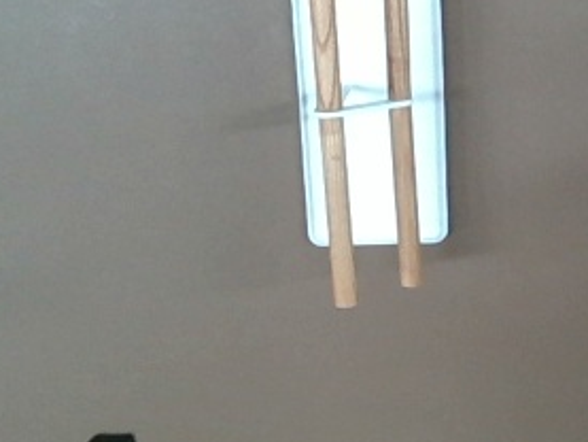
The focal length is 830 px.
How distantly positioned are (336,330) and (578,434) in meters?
0.215

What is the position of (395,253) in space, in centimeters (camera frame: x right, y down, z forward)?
(7.9, 2.5, 63.4)

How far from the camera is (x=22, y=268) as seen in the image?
0.685 metres

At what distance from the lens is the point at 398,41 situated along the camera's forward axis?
0.518 metres

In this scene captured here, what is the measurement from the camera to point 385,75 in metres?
0.576

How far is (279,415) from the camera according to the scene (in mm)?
688

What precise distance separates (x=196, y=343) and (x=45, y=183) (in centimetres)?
16.8

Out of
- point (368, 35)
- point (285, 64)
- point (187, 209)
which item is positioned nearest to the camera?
point (368, 35)

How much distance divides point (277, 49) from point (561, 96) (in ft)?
0.693

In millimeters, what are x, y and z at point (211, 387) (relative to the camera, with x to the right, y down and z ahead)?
(-64, 133, 690)

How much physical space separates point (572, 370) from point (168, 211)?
34.0 cm

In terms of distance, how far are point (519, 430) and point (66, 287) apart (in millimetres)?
377

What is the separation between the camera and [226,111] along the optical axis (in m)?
0.624

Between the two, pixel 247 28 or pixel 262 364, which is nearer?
pixel 247 28

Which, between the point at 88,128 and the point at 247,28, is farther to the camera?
the point at 88,128

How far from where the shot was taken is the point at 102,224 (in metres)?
0.664

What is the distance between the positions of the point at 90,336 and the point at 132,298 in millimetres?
49

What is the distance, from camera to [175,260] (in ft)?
2.176

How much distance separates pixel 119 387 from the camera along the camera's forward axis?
70.2cm

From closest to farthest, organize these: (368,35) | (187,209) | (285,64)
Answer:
(368,35)
(285,64)
(187,209)

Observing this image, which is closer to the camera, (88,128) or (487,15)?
(487,15)

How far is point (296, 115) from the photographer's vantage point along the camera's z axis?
2.022ft

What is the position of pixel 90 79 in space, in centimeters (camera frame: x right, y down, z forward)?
(-14.7, -10.5, 63.4)
